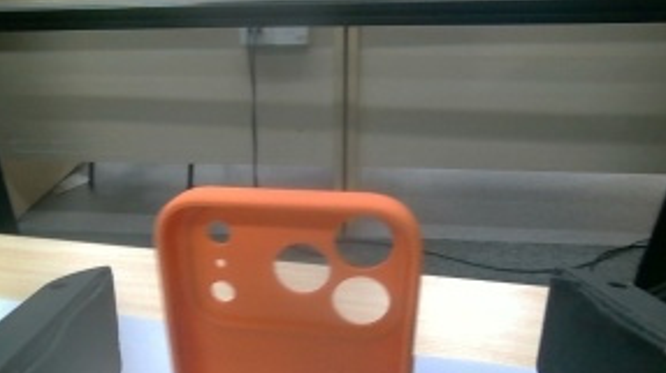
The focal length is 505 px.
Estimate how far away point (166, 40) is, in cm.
128.9
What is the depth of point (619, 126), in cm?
122.3
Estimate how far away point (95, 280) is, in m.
0.090
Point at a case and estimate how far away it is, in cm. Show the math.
Pixel: (290, 365)
Endpoints: (172, 361), (411, 361)
Size in the image = 411 - 172 = 239 px
Physical size ~ 7.5 cm
Depth = focal length * physical size / size in the image = 505 * 7.5 / 239 = 15.8 cm
